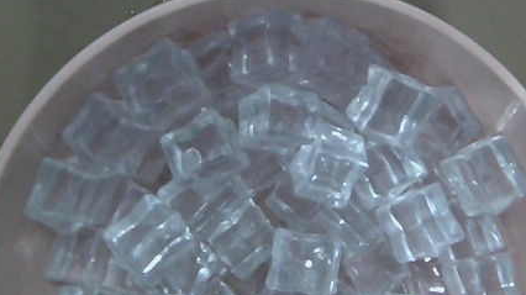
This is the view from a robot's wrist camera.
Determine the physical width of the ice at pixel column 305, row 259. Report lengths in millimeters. 27 mm
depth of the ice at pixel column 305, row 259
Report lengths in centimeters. 22.8 cm
